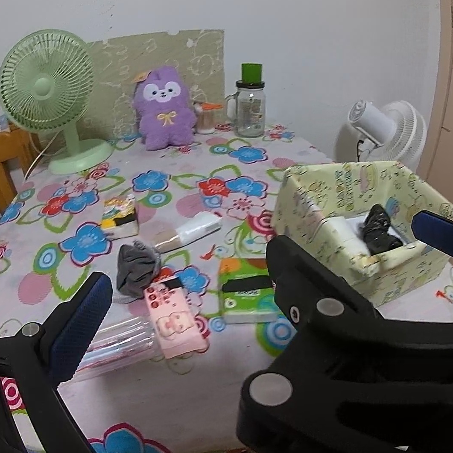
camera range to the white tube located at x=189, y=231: 33.4cm
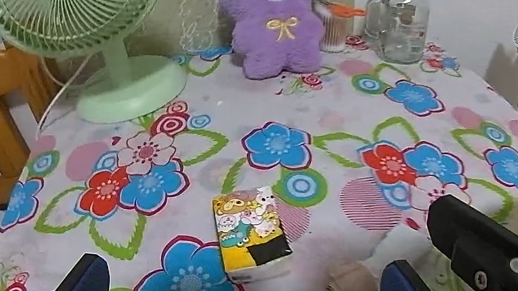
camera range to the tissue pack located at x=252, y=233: 25.4cm
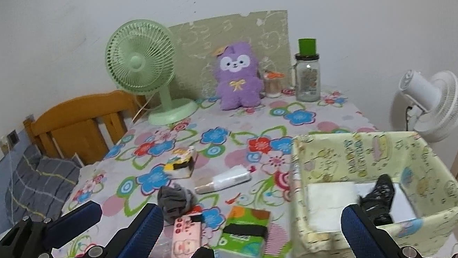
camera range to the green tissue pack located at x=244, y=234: 24.6cm
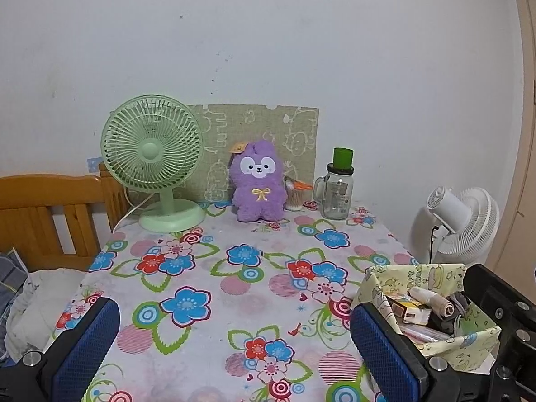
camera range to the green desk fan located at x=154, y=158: 53.3cm
